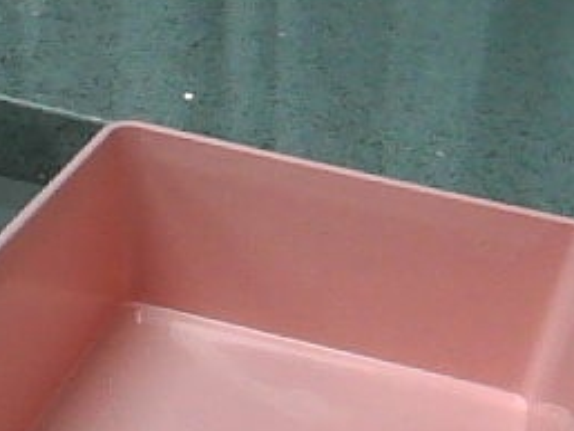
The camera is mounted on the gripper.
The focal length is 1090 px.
Query: What distance separates the spot at pixel 41,173 from the camera?
Result: about 57.9 cm
Query: What distance separates the spot at pixel 126,146 from the camera?
Result: about 53.1 cm
Query: What distance separates the spot at pixel 291,159 from the camera?
Result: about 51.7 cm
Query: What distance separates the spot at pixel 470,429 from the camera?
Result: about 51.1 cm
Query: What distance separates the spot at pixel 412,347 from the camera?
Result: about 54.4 cm
Query: What distance separates the spot at pixel 342,282 from the camera?
Result: about 53.7 cm
Query: What's the depth of the spot at pixel 289,213 in this frame?
Result: about 52.7 cm
Query: Could you tell me how far apart the spot at pixel 289,213 and the spot at pixel 291,159 really are?
Result: about 2.7 cm
